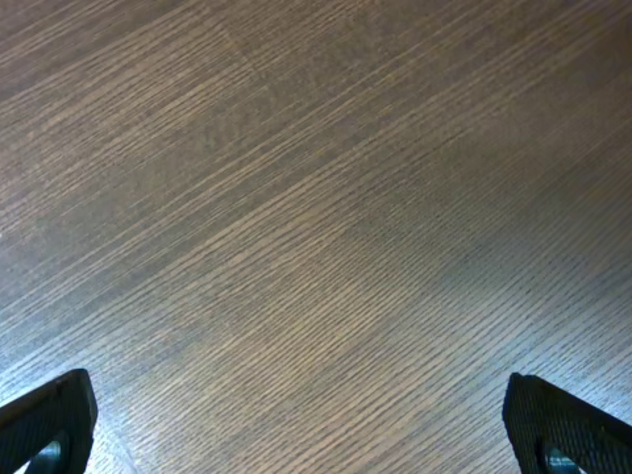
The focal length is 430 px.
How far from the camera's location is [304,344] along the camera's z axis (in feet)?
0.731

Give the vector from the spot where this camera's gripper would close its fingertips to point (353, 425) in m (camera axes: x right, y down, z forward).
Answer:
(0.021, 0.063, 0.125)

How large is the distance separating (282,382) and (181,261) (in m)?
0.082

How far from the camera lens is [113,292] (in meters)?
0.220

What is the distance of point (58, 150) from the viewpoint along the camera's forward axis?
0.740 ft

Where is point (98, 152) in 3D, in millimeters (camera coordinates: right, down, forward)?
(-117, -46, 227)

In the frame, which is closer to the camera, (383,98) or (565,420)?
(565,420)

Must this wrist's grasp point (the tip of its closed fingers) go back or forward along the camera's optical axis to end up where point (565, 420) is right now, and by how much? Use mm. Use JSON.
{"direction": "back", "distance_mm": 19}

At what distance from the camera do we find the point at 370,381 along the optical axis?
0.732ft

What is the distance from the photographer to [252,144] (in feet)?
0.765

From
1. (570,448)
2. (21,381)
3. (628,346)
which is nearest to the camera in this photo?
(570,448)

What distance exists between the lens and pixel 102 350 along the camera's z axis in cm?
21.6

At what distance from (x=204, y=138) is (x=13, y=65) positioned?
0.367 ft

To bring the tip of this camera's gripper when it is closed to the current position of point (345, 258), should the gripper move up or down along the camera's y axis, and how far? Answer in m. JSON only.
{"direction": "up", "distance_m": 0.023}

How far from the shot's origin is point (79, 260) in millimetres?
220

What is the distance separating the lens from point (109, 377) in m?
0.215

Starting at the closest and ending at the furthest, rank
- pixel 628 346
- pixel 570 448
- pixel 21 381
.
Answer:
pixel 570 448
pixel 21 381
pixel 628 346

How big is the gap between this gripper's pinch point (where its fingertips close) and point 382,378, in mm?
139

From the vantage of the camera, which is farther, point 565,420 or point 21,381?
point 21,381

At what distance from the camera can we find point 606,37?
254 millimetres

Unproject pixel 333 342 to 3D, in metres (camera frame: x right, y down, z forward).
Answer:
(0.009, 0.055, 0.224)

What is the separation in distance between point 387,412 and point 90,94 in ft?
0.766

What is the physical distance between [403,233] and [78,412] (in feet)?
0.588

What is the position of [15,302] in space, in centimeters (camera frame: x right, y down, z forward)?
(-15.5, 3.4, 21.6)

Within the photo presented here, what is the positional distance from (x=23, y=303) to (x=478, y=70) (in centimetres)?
27.9

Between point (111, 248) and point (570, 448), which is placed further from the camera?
point (111, 248)

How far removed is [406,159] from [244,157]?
89 mm
